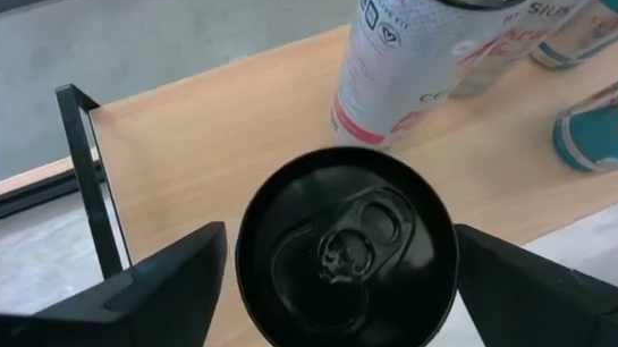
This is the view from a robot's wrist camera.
Depth check: is pixel column 45, row 231 in front of pixel column 532, row 206 from the camera's point of view? no
how far is it pixel column 45, row 231 to pixel column 111, row 31
Give it in cm. about 119.6 centimetres
What's the camera's distance to pixel column 78, row 72 in cm? about 128.1 centimetres
How long would a straight line from pixel column 78, row 72 to pixel column 94, row 302 be in cm? about 149.8 centimetres
What's the distance to pixel column 536, row 81 from the camera position in cm? about 27.2 centimetres
Is pixel column 164, row 45 in front of pixel column 94, row 302, as seen from the camera? no
In this picture, how far from the camera is pixel column 111, row 31 in cm? about 132.3 centimetres
